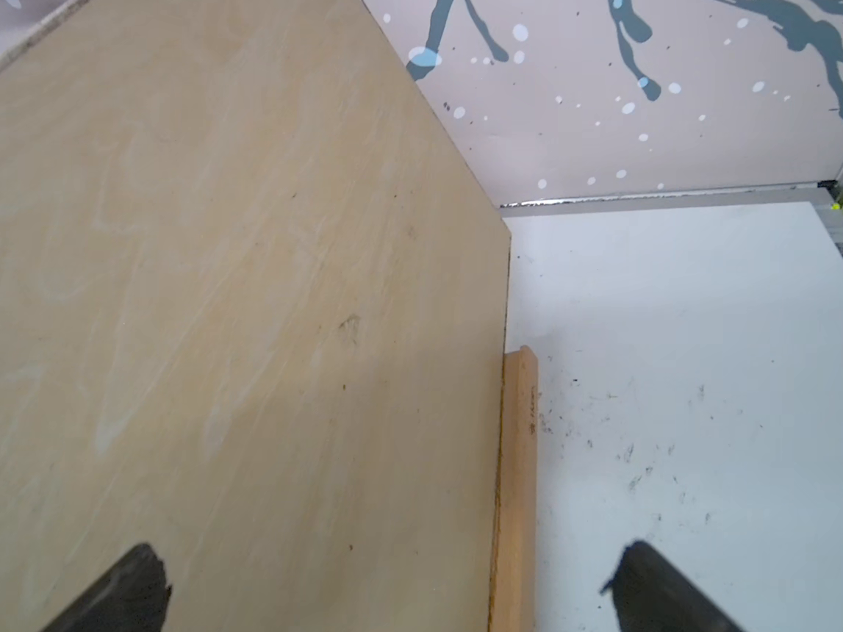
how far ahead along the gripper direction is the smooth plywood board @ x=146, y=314 68 mm
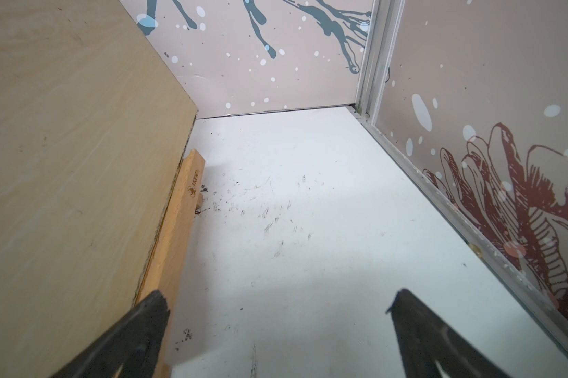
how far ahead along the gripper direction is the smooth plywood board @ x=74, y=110 92 mm
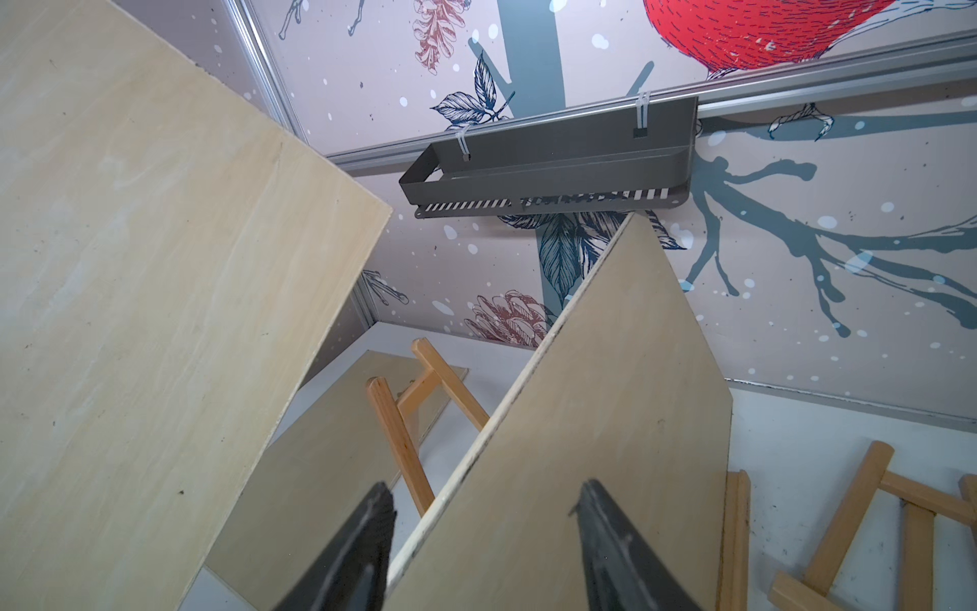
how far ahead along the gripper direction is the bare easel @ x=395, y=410 165 mm
